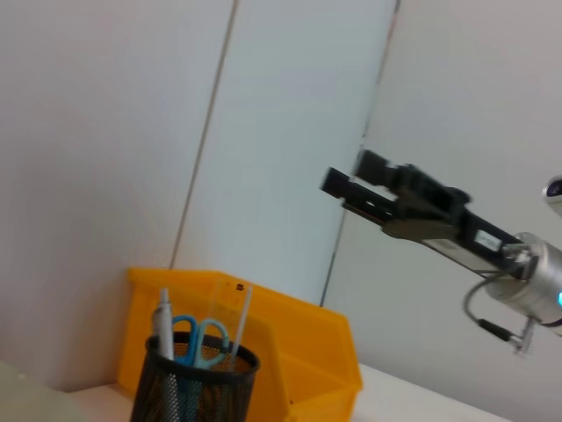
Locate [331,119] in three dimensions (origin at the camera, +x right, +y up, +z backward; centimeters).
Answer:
(8.6, 14.4, -81.5)

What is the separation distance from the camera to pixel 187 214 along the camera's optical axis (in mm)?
587

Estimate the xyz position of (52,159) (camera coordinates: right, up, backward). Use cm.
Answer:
(-18.5, 4.5, -44.8)

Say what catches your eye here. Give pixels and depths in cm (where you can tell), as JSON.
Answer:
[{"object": "clear ruler", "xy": [230, 317]}, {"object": "pen holder", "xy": [198, 387]}, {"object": "yellow bin", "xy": [299, 352], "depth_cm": 56.9}]

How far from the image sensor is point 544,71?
2.601ft

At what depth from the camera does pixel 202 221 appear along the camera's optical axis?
1.999 ft

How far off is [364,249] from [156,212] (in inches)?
17.79

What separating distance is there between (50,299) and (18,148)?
136 millimetres

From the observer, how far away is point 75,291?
49.4 cm

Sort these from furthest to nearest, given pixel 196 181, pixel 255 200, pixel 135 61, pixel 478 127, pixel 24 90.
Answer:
pixel 478 127
pixel 255 200
pixel 196 181
pixel 135 61
pixel 24 90

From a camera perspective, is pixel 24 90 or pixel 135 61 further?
pixel 135 61

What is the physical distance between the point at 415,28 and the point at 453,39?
0.067 meters

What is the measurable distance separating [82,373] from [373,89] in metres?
0.641

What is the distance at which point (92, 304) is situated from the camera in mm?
511

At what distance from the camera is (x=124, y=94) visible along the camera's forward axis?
0.488 m

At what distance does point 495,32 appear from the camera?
0.830 meters

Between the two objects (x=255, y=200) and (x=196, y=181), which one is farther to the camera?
(x=255, y=200)

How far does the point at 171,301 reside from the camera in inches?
20.21
